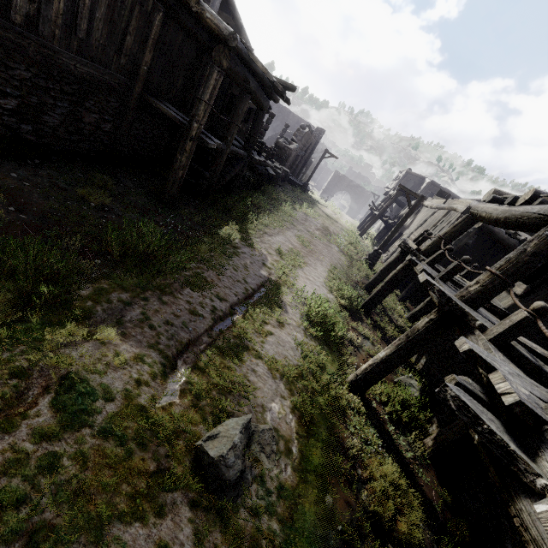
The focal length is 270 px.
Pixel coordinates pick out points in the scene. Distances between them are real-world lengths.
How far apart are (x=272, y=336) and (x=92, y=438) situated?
355cm

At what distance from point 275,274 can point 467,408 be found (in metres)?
6.33

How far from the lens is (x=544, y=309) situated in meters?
3.60

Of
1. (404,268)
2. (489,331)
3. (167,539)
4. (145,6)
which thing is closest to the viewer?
(167,539)

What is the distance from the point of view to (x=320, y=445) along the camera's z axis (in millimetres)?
4348

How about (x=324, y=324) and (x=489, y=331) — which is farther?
(x=324, y=324)

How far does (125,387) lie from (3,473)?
1.21 metres

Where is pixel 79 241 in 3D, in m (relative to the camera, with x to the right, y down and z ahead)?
(-3.72, -0.61, 5.24)

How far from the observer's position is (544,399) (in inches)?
112

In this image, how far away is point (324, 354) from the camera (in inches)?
253

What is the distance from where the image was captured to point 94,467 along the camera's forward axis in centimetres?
266

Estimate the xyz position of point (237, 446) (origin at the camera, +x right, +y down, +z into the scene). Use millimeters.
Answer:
(-427, 2026, 3217)

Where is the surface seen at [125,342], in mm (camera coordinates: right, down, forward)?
(-2115, 981, 3900)

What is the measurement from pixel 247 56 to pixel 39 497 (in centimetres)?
992

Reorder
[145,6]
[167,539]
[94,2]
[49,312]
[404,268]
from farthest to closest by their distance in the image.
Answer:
[404,268] → [145,6] → [94,2] → [49,312] → [167,539]

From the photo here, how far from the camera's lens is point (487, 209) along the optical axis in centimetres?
729

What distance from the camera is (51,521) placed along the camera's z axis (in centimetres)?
226

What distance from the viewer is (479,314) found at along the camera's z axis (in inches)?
187

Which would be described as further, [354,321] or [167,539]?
[354,321]

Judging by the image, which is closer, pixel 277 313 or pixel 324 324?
pixel 277 313

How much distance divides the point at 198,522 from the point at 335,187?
160 feet

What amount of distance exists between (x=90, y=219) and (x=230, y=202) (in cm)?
597

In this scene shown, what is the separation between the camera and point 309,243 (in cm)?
1324
